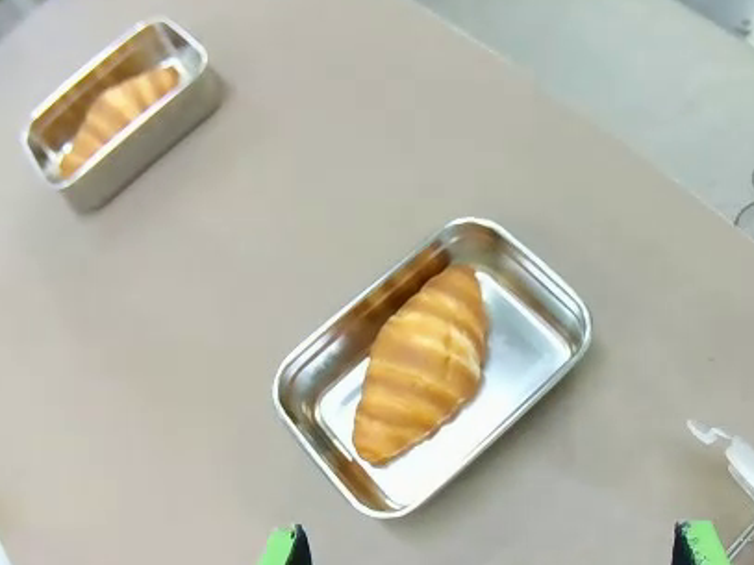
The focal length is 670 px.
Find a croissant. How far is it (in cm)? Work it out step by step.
Position in the image: (430, 349)
Opposite edges: (354, 435), (482, 307)
Size in the image = sqrt((482 - 354)**2 + (435 - 307)**2) = 181 px
True size ~ 11.8 cm
Depth = focal length * true size / size in the image = 670 * 11.8 / 181 = 43.7 cm
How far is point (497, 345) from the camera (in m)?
0.46
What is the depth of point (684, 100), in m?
1.59
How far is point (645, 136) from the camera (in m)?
1.56
